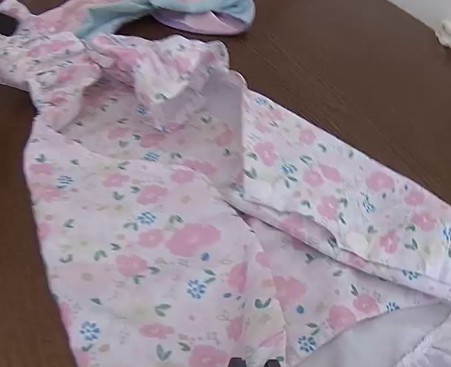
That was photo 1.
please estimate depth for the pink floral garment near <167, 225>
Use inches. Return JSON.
{"value_in": 9}
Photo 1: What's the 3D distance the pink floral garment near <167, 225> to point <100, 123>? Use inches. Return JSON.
{"value_in": 5}
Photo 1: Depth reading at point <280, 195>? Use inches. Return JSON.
{"value_in": 10}
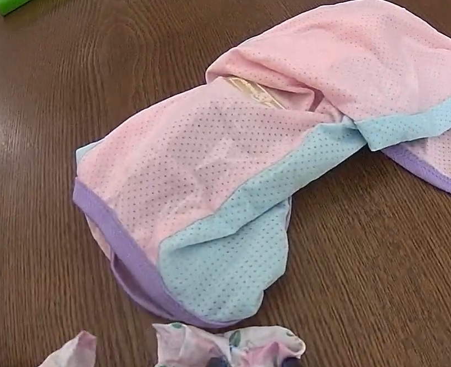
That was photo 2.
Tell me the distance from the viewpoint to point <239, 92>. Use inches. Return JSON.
{"value_in": 9}
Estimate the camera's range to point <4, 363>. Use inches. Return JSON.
{"value_in": 7}
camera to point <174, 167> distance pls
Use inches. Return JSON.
{"value_in": 8}
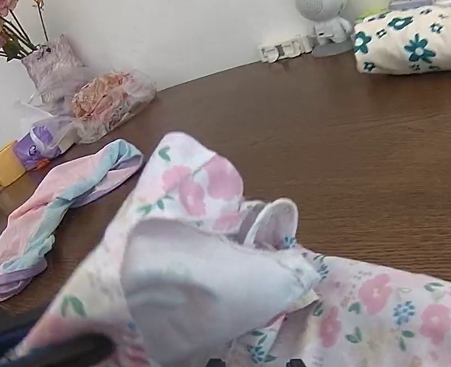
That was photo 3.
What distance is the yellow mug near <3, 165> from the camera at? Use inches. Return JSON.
{"value_in": 35}
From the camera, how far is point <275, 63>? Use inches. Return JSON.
{"value_in": 27}
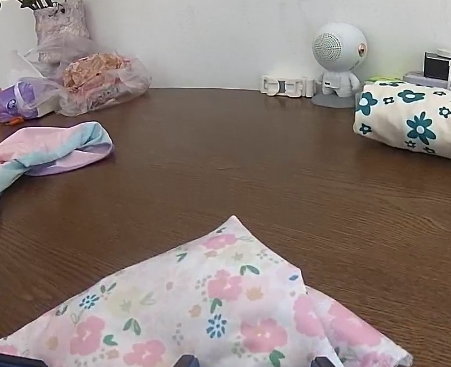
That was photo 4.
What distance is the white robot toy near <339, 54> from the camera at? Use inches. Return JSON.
{"value_in": 23}
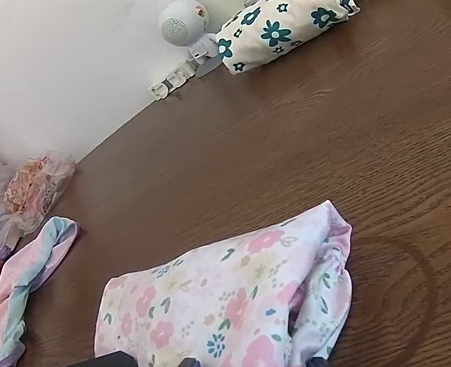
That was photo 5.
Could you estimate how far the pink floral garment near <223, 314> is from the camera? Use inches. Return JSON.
{"value_in": 6}
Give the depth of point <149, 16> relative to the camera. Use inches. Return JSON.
{"value_in": 28}
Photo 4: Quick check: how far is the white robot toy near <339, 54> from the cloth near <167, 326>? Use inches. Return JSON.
{"value_in": 21}
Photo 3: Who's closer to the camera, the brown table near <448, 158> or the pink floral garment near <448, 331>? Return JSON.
{"value": "pink floral garment"}
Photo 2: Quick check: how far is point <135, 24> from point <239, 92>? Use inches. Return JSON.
{"value_in": 7}
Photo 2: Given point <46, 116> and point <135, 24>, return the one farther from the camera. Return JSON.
{"value": "point <135, 24>"}
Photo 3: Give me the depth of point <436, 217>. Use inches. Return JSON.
{"value_in": 9}
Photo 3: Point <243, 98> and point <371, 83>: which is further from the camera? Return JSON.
{"value": "point <243, 98>"}
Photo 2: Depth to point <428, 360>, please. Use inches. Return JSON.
{"value_in": 6}
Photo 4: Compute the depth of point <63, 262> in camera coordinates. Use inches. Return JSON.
{"value_in": 11}
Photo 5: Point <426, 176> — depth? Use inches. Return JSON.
{"value_in": 8}
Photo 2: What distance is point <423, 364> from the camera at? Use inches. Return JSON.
{"value_in": 6}
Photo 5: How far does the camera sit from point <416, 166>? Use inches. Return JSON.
{"value_in": 8}
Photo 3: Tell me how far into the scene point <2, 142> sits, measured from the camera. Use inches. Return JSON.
{"value_in": 61}
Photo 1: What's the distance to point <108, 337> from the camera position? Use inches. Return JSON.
{"value_in": 7}
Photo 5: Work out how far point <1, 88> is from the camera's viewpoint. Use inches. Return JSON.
{"value_in": 34}
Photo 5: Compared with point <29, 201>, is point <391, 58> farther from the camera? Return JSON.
{"value": false}
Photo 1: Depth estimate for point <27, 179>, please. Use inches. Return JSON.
{"value_in": 10}
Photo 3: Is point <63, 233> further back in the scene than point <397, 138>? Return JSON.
{"value": true}
